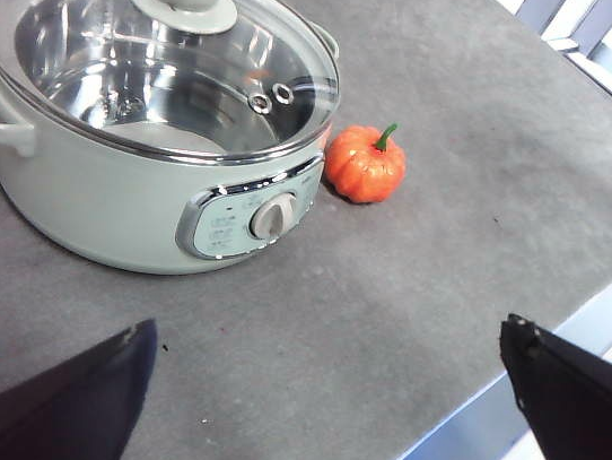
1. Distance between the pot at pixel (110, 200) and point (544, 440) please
28.8 centimetres
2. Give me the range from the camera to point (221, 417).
35.1 centimetres
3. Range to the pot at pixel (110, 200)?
33.0 centimetres
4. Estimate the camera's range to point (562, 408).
10.3 centimetres
